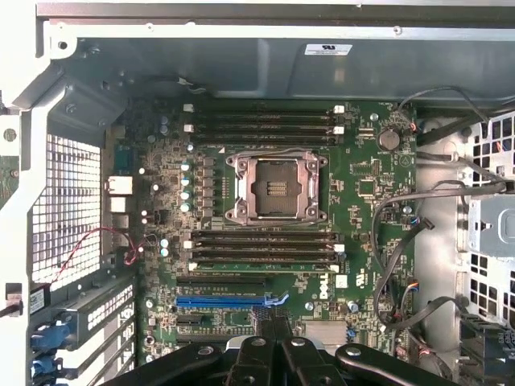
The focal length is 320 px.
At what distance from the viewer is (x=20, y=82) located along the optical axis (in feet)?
0.596

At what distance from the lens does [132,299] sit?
0.319 m

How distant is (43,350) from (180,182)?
7.03 inches

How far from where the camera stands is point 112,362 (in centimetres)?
28.0

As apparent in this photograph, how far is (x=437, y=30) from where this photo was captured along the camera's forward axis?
0.584ft

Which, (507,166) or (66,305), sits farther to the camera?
(507,166)

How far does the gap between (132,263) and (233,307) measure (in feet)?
0.374

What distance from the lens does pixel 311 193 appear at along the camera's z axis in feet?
1.057

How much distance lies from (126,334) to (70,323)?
3.98 inches

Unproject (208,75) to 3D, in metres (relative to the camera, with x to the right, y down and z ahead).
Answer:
(-0.042, -0.105, 0.276)

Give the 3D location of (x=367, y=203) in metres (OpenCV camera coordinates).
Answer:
(0.115, 0.007, 0.327)

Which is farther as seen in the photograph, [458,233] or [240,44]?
[458,233]

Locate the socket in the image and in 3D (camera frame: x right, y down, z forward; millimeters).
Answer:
[277,187], at (21, -9, 325)

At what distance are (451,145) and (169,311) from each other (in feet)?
1.148

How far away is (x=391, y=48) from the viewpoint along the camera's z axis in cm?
21.0

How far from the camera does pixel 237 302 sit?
32.1 centimetres

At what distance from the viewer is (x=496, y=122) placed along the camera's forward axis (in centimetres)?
30.5

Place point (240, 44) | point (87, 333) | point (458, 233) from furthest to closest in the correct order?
point (458, 233), point (87, 333), point (240, 44)
